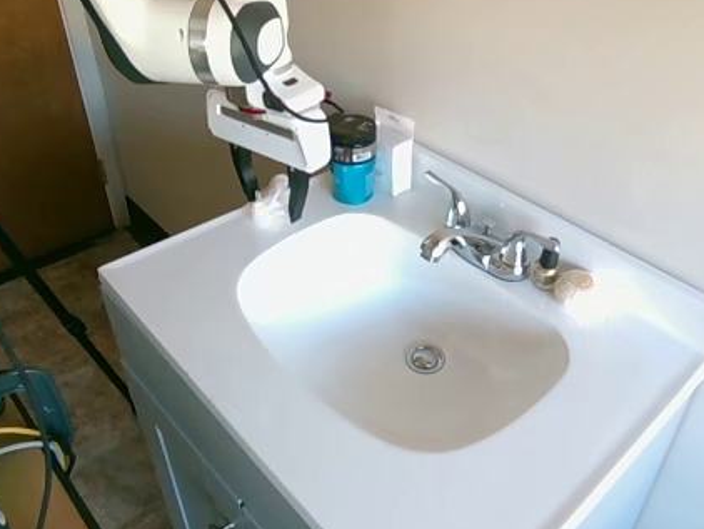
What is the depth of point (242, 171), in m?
0.921
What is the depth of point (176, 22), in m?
0.671
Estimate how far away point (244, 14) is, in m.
0.672
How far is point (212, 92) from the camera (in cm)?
87.1
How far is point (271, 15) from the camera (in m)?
0.700
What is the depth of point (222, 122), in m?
0.887
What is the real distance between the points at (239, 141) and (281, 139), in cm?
8.8
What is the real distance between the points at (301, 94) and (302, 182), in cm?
13.3
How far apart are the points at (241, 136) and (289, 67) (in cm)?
12.6
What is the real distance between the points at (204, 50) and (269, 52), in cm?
7.1
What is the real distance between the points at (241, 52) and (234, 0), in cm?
5.6
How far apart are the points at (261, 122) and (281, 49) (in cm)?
13.0
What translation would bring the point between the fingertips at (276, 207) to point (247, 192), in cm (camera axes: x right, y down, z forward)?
-4.2, -2.1, 0.7
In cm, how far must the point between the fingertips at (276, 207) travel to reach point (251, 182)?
5.0
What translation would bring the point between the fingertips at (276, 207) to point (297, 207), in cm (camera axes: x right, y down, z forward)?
3.7, 0.0, -4.2
